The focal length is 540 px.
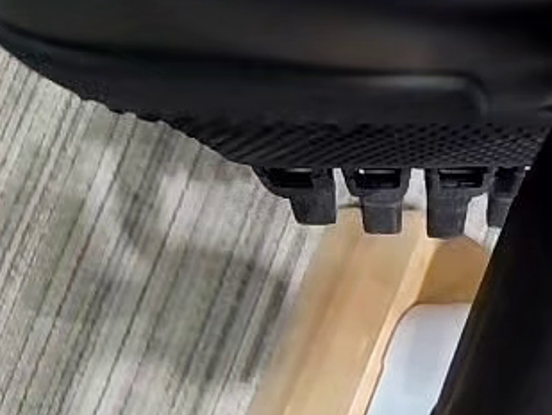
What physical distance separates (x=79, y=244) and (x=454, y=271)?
0.342 metres

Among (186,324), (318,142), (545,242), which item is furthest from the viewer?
(186,324)

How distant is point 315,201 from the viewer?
17.7cm

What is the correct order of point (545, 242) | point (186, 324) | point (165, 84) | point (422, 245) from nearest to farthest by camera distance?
point (545, 242)
point (165, 84)
point (422, 245)
point (186, 324)

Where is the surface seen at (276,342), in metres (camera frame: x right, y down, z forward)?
(-0.001, 0.151, 0.613)

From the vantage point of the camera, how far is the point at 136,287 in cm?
56.9

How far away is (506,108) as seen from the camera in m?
0.062

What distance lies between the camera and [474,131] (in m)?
0.078

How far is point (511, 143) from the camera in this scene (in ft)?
0.264

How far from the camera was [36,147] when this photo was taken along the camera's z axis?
550 millimetres

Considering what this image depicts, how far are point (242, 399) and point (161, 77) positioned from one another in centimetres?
57.6

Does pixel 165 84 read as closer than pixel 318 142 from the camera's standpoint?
Yes

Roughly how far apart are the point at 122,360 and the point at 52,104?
23.8 cm

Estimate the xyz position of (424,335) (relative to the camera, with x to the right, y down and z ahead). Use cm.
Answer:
(12.4, 11.0, 44.6)

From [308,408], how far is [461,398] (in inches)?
19.38

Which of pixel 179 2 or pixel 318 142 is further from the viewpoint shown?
pixel 318 142

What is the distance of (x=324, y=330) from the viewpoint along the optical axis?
0.553 m

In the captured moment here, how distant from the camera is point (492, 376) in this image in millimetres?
56

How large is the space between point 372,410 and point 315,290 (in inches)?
6.51

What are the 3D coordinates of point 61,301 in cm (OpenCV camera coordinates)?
(-18.7, 8.9, 55.3)

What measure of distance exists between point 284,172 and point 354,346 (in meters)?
0.394

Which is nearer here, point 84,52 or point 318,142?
point 84,52

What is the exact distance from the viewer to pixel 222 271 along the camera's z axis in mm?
592
